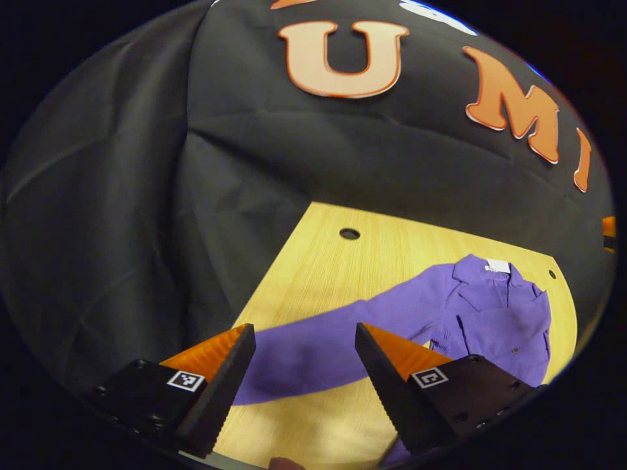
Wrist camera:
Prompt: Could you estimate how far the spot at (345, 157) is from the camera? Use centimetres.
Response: 58.4 centimeters.

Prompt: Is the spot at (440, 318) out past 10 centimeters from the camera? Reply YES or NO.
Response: YES.

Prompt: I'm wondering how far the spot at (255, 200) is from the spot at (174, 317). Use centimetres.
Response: 63.5 centimeters.

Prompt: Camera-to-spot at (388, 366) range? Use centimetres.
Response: 8.4 centimeters.

